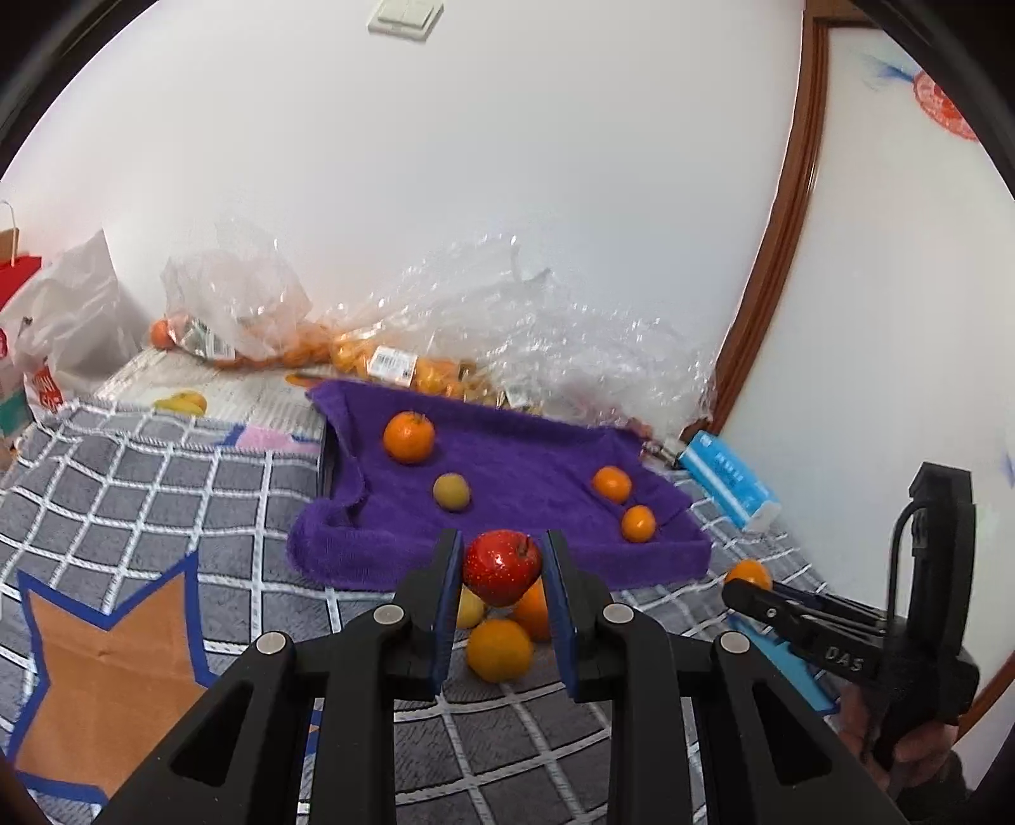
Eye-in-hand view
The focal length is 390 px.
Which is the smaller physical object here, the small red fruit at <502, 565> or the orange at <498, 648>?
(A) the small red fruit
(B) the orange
A
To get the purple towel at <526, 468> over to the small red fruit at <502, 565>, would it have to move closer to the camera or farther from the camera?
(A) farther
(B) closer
B
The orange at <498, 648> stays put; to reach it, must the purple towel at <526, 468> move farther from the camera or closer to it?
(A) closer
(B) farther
A
